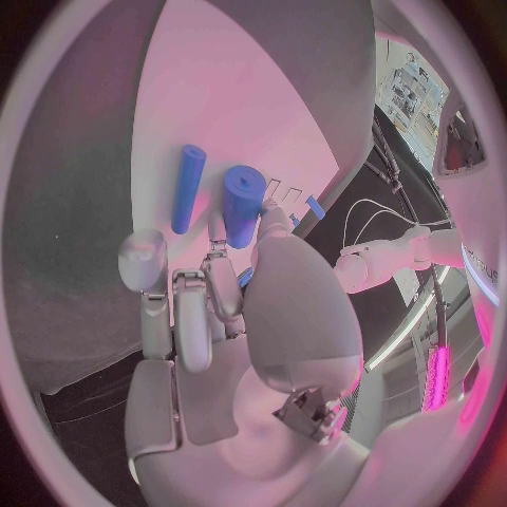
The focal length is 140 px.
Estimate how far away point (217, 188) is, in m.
0.111
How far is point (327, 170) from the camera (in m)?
0.245
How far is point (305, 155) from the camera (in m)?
0.157
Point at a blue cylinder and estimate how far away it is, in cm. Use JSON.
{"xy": [192, 161], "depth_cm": 6.6}
